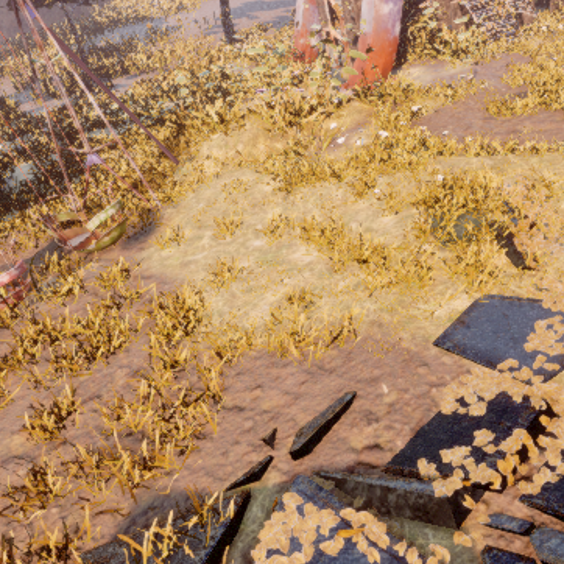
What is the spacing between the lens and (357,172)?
38.9 ft

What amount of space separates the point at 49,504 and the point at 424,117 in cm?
1329

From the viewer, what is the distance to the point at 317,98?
16.6 m

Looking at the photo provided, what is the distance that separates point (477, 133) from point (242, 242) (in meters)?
6.77

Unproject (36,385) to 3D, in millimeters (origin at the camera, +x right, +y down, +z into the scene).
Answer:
(-3864, 1641, 8609)

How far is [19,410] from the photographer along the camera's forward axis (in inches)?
324

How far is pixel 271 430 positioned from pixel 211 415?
39.7 inches

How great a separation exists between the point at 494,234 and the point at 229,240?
583 centimetres

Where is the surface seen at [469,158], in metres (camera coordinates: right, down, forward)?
(4.21, -2.77, 10.60)

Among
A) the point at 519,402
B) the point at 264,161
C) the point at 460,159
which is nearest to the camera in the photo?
the point at 519,402

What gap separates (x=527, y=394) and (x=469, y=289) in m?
2.48

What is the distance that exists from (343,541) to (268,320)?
4248 millimetres

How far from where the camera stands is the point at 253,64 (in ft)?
96.4

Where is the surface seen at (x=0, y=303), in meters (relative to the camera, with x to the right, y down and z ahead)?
(-5.59, 0.40, 10.87)

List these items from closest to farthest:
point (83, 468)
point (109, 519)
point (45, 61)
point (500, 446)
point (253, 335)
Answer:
point (500, 446), point (109, 519), point (83, 468), point (253, 335), point (45, 61)

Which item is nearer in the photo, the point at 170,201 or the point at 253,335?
the point at 253,335

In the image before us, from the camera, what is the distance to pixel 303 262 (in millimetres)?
9807

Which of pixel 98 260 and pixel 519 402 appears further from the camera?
pixel 98 260

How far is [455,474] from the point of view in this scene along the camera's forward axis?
16.5 feet

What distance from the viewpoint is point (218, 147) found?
53.9 feet

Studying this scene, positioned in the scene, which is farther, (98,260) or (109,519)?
(98,260)

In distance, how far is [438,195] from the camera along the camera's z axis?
9.78 meters

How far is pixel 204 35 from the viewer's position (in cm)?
4002
